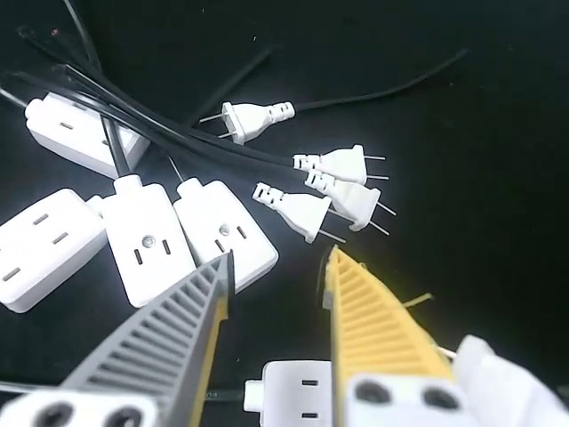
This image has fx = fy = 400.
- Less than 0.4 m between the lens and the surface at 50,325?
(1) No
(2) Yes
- (2) Yes
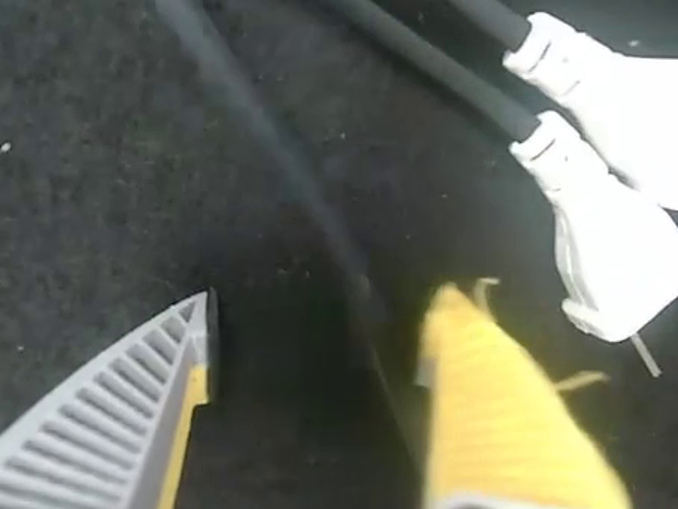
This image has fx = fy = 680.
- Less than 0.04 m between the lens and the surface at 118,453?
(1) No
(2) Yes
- (1) No
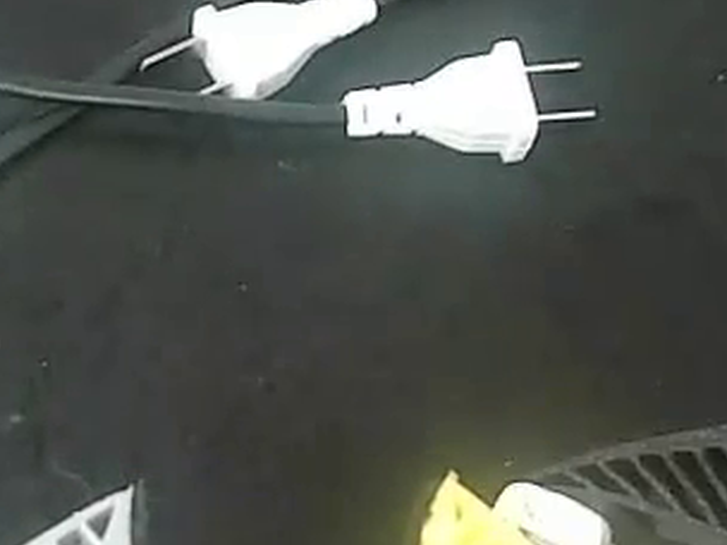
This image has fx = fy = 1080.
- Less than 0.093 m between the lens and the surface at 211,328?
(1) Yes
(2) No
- (2) No
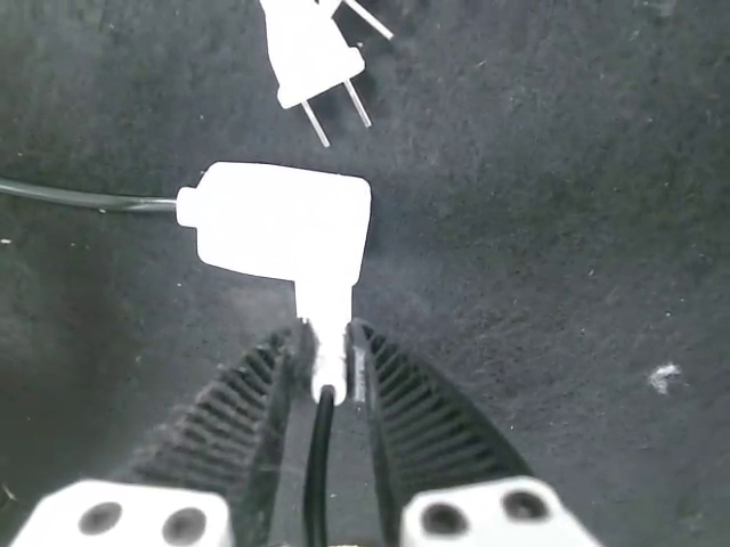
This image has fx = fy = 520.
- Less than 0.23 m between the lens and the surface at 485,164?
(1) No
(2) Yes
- (2) Yes
